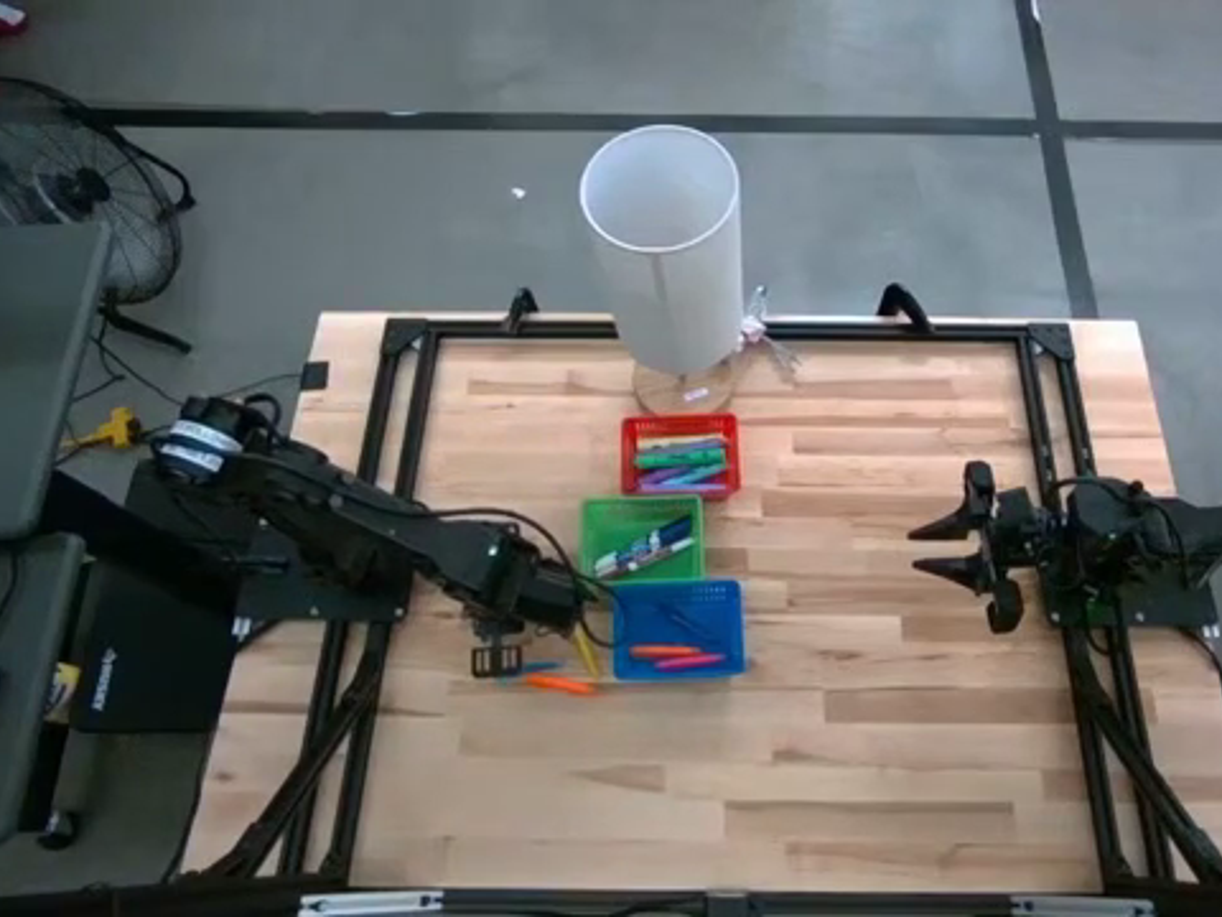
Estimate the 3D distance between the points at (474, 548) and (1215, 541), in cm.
75.6
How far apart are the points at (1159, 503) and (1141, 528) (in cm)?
4.8
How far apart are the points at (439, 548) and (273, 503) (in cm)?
14.4
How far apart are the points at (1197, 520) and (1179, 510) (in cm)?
2.0
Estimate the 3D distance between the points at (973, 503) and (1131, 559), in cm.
16.5
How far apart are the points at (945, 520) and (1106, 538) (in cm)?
16.3
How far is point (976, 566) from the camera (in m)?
0.852
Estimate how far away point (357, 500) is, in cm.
70.0
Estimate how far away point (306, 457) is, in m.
0.678
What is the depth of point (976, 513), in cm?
88.8
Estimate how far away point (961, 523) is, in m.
0.895
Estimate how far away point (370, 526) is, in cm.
70.7
